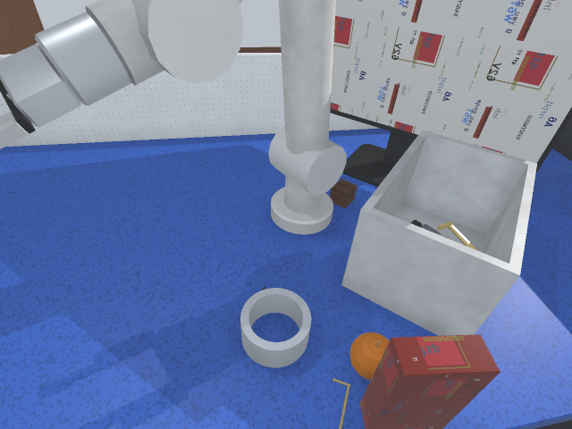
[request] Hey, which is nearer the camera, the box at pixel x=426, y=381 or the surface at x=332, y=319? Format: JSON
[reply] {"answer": "box at pixel x=426, y=381"}
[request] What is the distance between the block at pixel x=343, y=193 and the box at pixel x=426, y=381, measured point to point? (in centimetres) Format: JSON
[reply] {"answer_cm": 44.9}
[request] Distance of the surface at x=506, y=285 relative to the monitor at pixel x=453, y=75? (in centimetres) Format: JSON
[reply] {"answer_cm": 44.6}
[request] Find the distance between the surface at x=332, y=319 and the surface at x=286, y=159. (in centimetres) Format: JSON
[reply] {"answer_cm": 27.8}
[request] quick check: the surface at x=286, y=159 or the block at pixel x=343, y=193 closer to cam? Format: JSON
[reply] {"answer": "surface at x=286, y=159"}
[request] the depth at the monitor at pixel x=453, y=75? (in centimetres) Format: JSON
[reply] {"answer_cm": 66.8}
